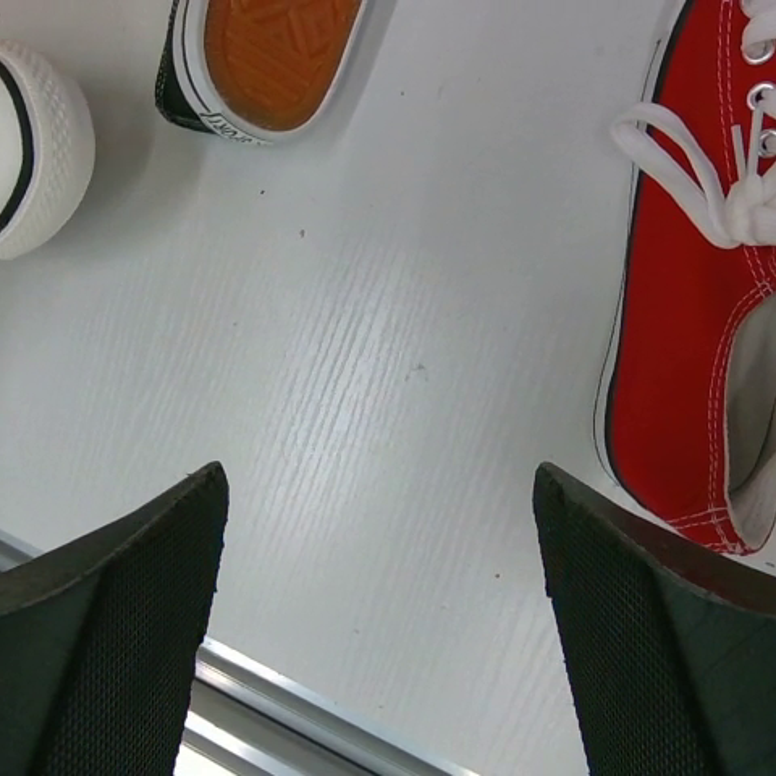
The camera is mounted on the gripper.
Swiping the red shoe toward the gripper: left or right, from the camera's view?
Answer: left
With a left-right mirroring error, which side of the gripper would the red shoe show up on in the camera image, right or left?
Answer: left
